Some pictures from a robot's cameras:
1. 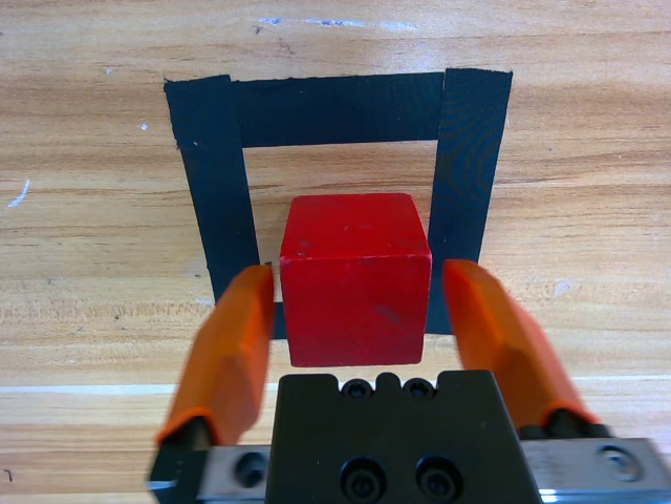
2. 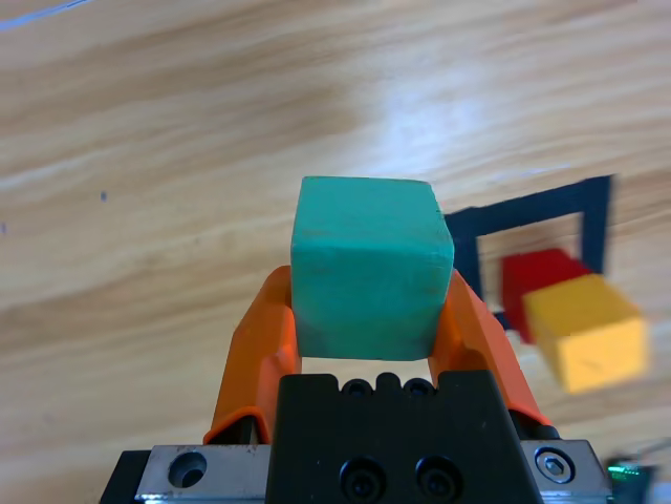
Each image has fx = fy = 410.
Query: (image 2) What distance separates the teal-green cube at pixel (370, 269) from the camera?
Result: 4.0in
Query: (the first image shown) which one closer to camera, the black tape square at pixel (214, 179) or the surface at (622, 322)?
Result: the black tape square at pixel (214, 179)
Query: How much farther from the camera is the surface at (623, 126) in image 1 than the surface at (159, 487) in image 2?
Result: 2.2in
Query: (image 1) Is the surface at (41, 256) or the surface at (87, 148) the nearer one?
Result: the surface at (87, 148)
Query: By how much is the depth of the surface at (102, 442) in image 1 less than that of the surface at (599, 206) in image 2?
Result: 1.4in
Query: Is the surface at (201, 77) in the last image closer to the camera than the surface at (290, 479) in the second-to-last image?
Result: no
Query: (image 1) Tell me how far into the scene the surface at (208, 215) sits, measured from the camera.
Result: 5.7in
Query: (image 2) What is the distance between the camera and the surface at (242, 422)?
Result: 3.3in
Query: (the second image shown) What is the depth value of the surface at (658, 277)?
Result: 10.9in
